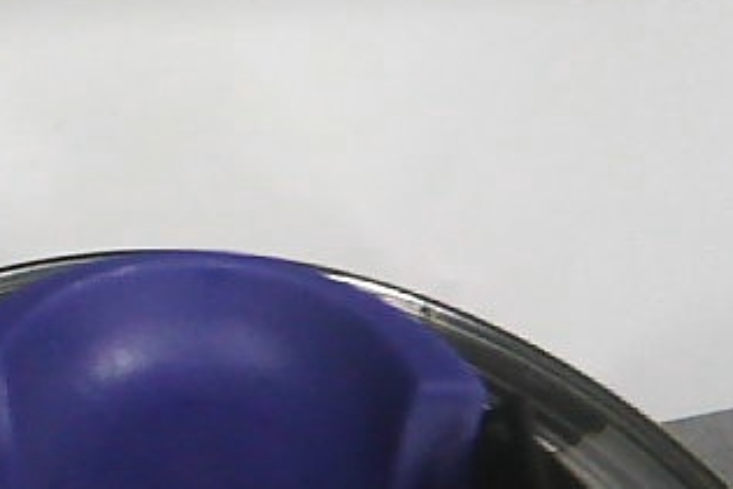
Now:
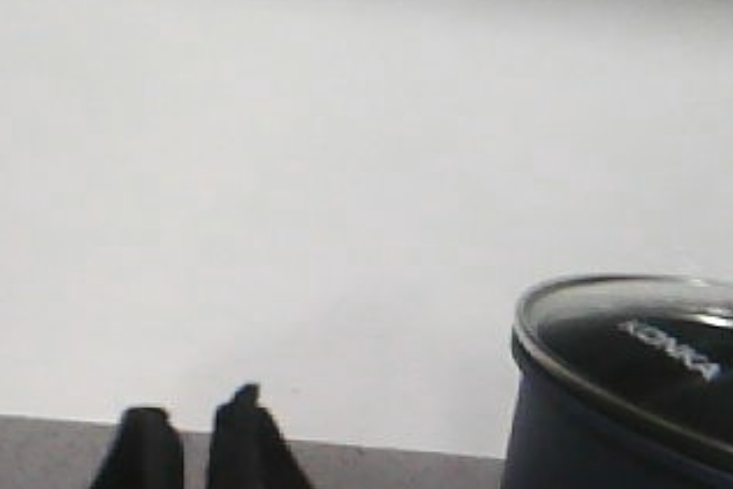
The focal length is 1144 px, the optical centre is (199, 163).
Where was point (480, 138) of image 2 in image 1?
[172, 164]
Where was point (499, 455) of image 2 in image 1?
out of view
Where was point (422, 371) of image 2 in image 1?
hidden
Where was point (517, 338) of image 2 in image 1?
out of view
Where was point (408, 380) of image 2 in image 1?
hidden
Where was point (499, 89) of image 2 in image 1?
[188, 99]
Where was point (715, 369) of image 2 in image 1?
out of view
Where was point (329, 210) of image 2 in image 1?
out of view
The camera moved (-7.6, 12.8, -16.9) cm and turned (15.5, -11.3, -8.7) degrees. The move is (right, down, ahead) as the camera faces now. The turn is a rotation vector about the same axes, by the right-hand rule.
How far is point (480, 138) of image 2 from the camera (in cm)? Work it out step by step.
In image 1: (172, 164)
Lens distortion: small
Without the rotation = (172, 164) rotated by (-15.5, 11.3, 8.7) degrees = (379, 497)
Shift in y = 497 - 138 = 359 px
Pixels from centre = 497 - 163 = 334 px
Depth = (focal length × move down - pixels from centre × move ahead) / shift = (1144 × 12.8 - 334 × (-16.9)) / 359 = (14643.2 - (-5644.6)) / 359 = 20287.8 / 359 = 56.5 cm
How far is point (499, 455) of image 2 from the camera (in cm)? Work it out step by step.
In image 1: out of view, so can't triangulate
Depth by eye ≈ 59.9 cm
